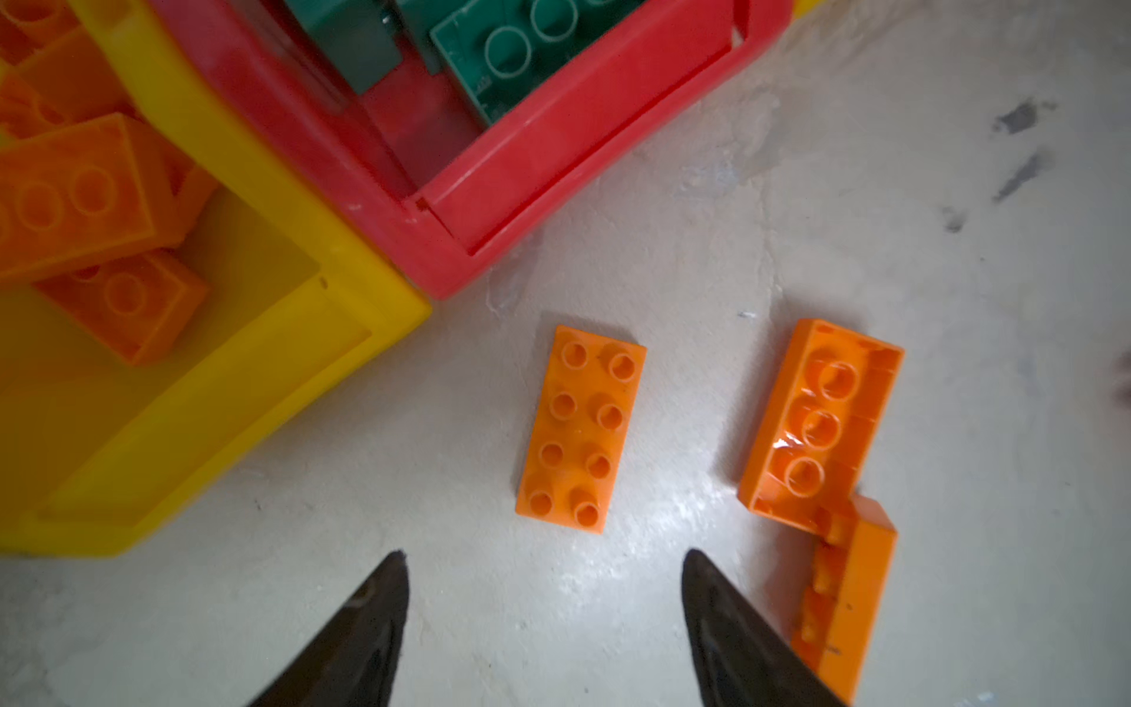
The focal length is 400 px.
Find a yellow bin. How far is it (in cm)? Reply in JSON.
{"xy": [275, 183], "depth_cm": 7.5}
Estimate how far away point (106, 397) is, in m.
0.132
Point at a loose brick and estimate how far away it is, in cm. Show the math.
Location: (582, 429)
Edge pixels: (556, 524), (602, 335)
Size in pixels = √((602 - 556)² + (524 - 335)²) = 195 px
Real size ≈ 6.3 cm
Distance = focal length × real size / size in pixels = 400 × 6.3 / 195 = 12.9 cm
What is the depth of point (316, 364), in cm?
10.9
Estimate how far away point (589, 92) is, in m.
0.096
